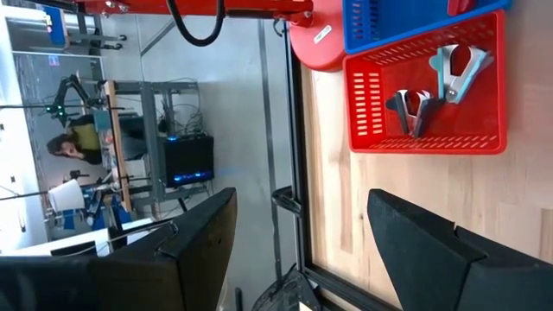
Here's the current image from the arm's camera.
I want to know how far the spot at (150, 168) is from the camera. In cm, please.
273.7 centimetres.
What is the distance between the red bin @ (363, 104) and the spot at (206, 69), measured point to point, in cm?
272.3 centimetres.
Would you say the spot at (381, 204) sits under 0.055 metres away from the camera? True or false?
False.
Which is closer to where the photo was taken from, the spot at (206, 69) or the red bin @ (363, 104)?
The red bin @ (363, 104).
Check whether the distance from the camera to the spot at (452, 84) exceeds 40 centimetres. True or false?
False.
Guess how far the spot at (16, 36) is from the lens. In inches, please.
138.0 inches.
